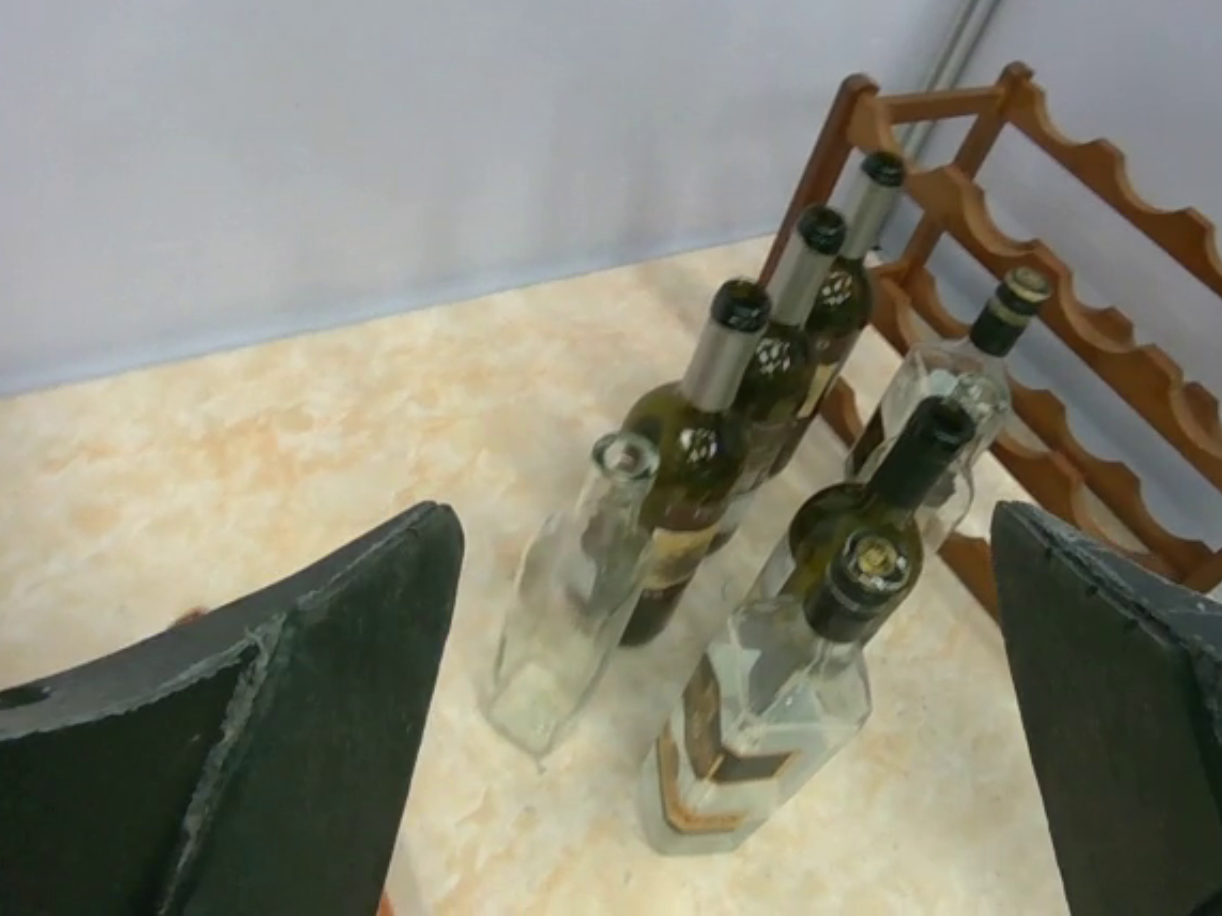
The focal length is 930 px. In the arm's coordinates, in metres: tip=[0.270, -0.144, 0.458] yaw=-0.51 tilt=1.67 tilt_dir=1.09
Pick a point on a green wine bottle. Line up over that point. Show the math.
Green wine bottle: pixel (854, 508)
Going straight down, the gripper lands: below the image
Error right in the image ≈ 0.135 m
Error up in the image ≈ 0.213 m
Image right, in the arm's axes = (cos(yaw), sin(yaw)) = (cos(-0.51), sin(-0.51)) = (0.873, -0.488)
Image up, in the arm's axes = (-sin(yaw), cos(yaw)) = (0.488, 0.873)
Move = error right × image right + error up × image up = 0.135 × (0.873, -0.488) + 0.213 × (0.488, 0.873) = (0.222, 0.120) m
Goal = tip + move = (0.270, -0.144) + (0.222, 0.120) = (0.492, -0.024) m
Distance to move = √(0.222² + 0.120²) = 0.252 m
Lined up to begin with (within 0.02 m)? 0.252 ≥ 0.02, so no
